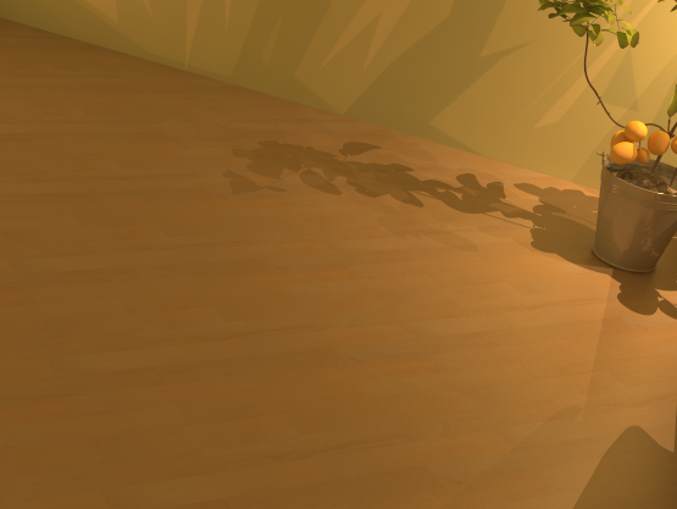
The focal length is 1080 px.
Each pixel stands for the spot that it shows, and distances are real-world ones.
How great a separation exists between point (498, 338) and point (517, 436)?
14.4 inches

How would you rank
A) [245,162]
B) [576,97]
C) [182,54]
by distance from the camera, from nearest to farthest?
[245,162] < [576,97] < [182,54]

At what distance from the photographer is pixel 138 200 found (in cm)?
277

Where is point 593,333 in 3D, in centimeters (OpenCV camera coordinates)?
(60, 19, 261)

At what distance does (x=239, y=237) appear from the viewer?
8.86 ft

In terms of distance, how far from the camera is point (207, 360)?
2195 millimetres

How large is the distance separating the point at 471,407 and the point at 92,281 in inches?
33.9

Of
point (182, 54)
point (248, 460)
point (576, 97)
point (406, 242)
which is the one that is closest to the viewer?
point (248, 460)

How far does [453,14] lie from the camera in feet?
11.1

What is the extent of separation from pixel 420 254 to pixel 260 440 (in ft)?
3.10

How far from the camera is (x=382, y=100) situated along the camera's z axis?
357cm

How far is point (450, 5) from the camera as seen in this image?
3.38 metres

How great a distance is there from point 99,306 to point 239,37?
5.26ft

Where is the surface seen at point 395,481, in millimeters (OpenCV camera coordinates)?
(101, 405, 1977)

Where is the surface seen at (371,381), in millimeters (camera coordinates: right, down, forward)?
(66, 259, 2248)

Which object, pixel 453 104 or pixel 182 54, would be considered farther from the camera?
pixel 182 54

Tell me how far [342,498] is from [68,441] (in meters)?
0.49

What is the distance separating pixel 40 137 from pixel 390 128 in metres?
1.18

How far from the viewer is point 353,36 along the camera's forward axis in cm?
351

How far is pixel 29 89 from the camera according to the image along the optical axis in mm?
3314

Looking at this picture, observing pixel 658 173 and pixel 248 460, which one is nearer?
pixel 248 460

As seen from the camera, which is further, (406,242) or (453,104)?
(453,104)

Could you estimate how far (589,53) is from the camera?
10.9 feet
